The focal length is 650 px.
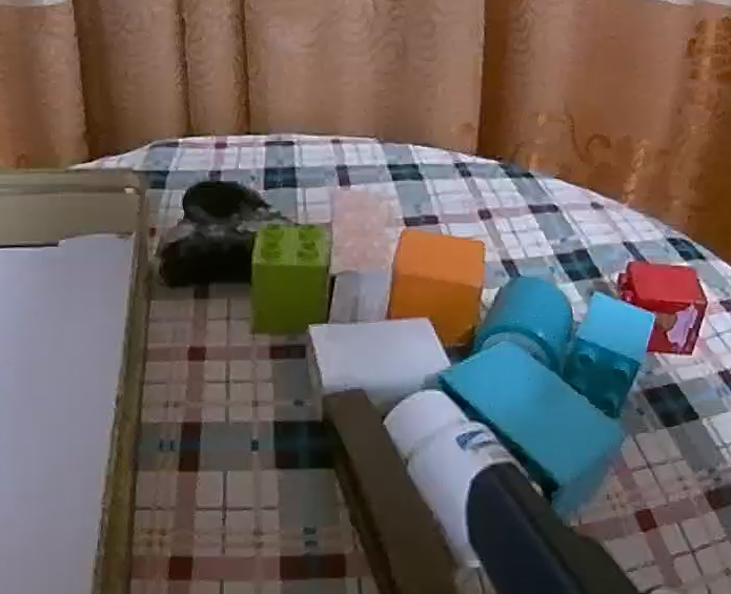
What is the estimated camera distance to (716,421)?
0.255 metres

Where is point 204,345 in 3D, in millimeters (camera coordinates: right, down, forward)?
(-71, 22, 278)

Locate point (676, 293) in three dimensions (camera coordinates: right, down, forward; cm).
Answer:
(15.2, -0.1, 28.5)

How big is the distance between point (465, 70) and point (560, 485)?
35.4 centimetres

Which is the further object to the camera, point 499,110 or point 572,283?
point 499,110

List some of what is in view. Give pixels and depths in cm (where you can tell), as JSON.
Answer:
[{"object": "tray", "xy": [128, 398]}, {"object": "checked tablecloth", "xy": [249, 556], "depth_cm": 19.4}, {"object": "green block", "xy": [291, 278], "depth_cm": 27.5}, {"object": "orange cube", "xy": [435, 285], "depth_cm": 27.1}, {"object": "white bottle", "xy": [439, 462], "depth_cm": 19.5}, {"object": "long dark bar", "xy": [393, 530], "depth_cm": 18.2}]

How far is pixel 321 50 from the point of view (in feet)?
1.520

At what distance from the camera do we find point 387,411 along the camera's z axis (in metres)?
0.241

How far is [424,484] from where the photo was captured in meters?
0.194

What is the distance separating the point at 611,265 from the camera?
0.349 metres

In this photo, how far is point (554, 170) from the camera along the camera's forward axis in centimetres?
57.2

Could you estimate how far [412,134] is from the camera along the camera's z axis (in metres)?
0.498

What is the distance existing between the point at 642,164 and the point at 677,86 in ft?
0.304

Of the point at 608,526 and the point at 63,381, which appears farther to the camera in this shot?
the point at 63,381

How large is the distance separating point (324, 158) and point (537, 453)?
0.924 ft

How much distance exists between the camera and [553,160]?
56.5 cm

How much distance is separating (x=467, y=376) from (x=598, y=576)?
150 mm

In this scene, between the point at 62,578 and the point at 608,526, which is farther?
the point at 608,526
